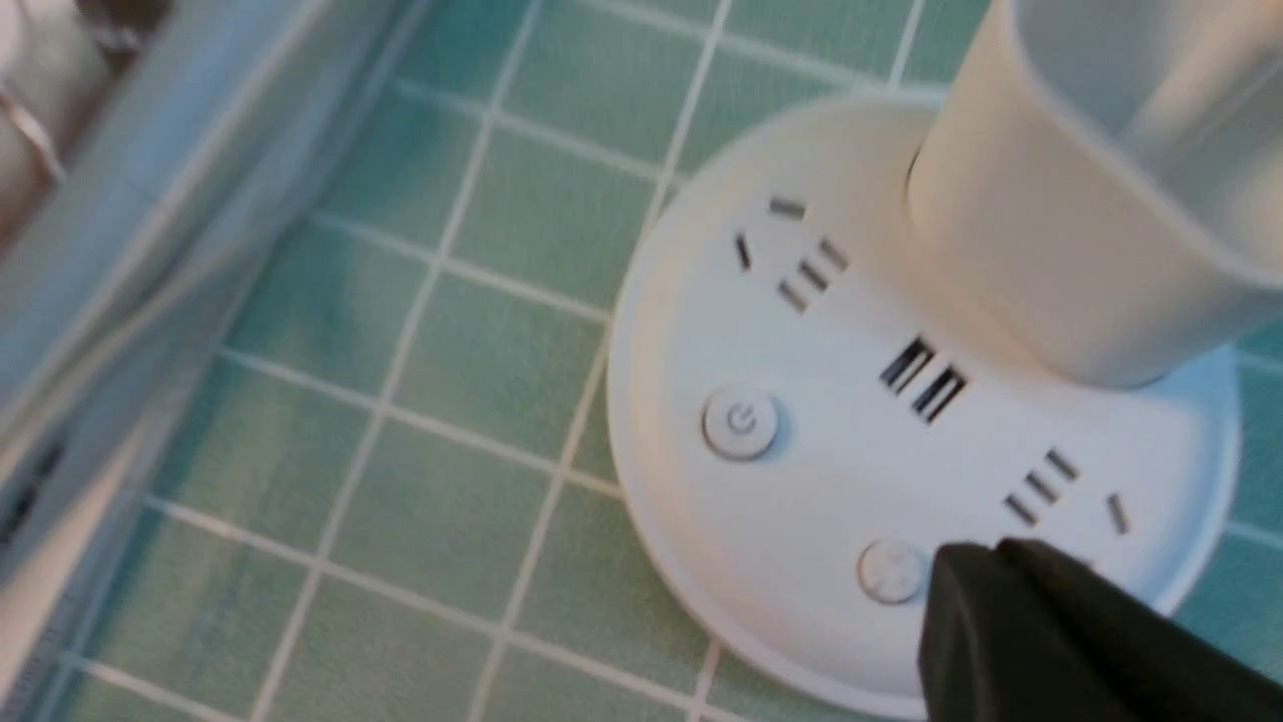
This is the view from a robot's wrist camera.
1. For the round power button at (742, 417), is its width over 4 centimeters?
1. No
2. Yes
1
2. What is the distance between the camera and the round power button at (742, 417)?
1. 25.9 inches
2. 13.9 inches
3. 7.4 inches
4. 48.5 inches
3
